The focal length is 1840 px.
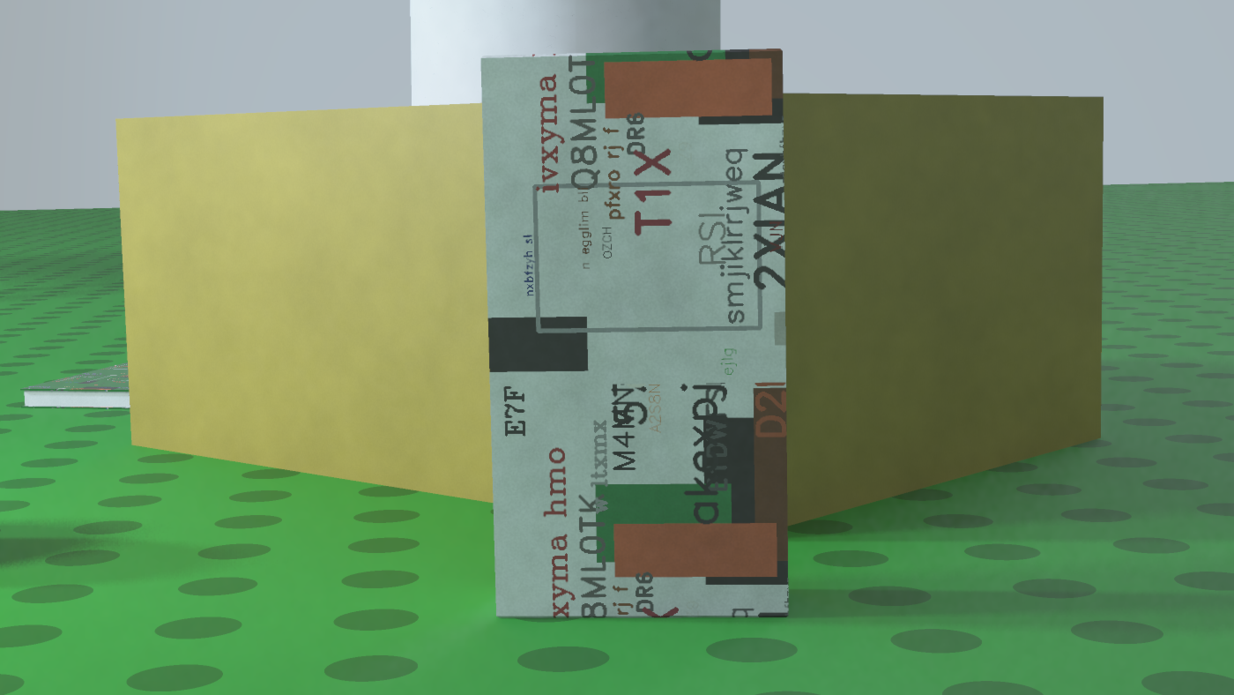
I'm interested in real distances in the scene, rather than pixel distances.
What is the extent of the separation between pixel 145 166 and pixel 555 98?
0.422 m

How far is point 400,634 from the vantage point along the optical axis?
1.901 ft

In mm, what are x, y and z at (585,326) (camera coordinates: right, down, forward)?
(-10, -7, 584)

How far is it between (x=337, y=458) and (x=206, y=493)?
64mm

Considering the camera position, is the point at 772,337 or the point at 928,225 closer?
the point at 772,337

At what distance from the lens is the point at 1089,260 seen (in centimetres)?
90.8

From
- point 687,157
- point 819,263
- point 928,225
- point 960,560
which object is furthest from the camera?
point 928,225

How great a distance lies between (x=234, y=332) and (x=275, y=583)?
10.76 inches

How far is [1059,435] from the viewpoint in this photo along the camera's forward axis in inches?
35.21

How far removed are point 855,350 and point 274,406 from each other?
29.2 cm

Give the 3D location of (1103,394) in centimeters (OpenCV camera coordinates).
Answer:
(28.5, 2.8, 108.2)

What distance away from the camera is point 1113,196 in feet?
14.899

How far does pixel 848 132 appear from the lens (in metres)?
0.746

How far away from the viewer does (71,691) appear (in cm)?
52.5

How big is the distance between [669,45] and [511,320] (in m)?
0.385

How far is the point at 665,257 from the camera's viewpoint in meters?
0.580

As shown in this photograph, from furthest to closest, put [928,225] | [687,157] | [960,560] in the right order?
[928,225], [960,560], [687,157]

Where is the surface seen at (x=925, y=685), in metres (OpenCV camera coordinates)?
(0.086, 0.094, 0.514)

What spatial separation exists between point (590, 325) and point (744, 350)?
0.049 m

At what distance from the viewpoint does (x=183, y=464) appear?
905 millimetres

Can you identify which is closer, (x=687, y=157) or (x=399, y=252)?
(x=687, y=157)

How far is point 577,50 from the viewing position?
0.916 meters
